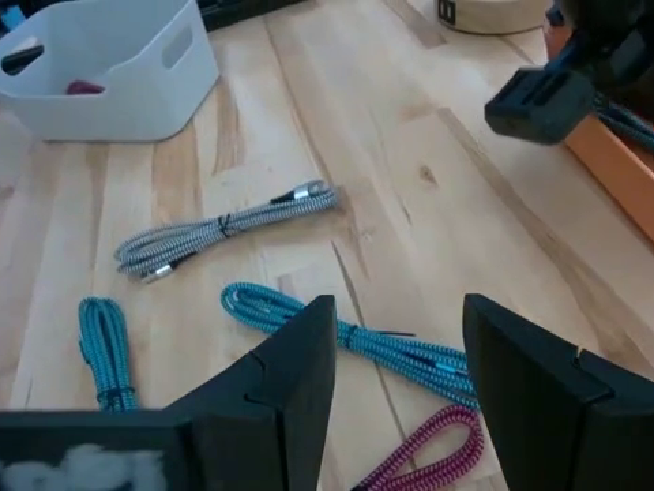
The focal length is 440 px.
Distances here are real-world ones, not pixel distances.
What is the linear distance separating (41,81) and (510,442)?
1.922 ft

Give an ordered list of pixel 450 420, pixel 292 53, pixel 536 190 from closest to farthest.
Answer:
pixel 450 420 → pixel 536 190 → pixel 292 53

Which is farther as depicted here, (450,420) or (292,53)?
(292,53)

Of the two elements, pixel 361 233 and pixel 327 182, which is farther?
pixel 327 182

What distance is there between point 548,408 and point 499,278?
0.661ft

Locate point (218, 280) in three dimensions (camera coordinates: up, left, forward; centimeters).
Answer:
(-2.4, 7.3, 31.1)

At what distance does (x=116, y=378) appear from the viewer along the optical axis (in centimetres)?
26.7

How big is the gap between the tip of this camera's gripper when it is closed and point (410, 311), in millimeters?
156

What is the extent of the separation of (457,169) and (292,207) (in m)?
0.124

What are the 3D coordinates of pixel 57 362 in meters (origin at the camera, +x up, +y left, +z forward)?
(-0.075, 0.172, 0.300)

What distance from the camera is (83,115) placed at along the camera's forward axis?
1.399 feet

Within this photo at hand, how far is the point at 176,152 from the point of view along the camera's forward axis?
42.0 centimetres

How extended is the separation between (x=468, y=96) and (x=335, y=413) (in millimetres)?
284

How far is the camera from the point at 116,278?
336mm

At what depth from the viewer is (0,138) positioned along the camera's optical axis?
512mm

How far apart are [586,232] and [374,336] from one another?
0.489 ft

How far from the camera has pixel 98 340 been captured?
284mm

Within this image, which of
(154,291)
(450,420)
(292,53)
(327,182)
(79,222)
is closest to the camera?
(450,420)

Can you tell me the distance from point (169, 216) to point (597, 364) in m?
0.343

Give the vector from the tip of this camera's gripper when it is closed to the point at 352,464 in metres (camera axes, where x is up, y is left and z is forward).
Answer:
(-0.089, 0.008, 0.109)

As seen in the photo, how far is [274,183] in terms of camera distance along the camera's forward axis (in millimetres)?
360

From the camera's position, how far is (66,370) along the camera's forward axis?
295 mm

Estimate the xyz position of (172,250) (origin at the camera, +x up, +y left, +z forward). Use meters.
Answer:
(-0.003, 0.108, 0.324)

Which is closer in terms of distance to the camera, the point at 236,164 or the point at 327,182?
the point at 327,182

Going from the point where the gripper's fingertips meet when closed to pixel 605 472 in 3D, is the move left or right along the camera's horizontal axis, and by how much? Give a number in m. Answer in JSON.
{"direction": "right", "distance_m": 0.016}

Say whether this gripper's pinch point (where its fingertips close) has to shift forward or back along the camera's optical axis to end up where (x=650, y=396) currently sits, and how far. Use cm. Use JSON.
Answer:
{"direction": "back", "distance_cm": 4.9}

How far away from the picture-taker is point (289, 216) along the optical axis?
316mm
